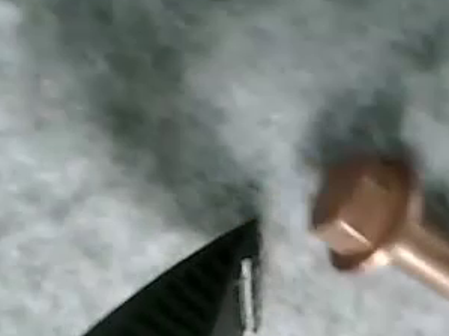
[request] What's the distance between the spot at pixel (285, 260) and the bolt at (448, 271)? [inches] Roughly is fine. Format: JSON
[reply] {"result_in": 1}
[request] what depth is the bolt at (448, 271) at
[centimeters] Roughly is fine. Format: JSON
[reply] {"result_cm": 12}
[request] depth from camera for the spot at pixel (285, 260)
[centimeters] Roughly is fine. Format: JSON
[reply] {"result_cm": 13}
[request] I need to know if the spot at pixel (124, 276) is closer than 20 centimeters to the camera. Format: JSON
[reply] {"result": true}
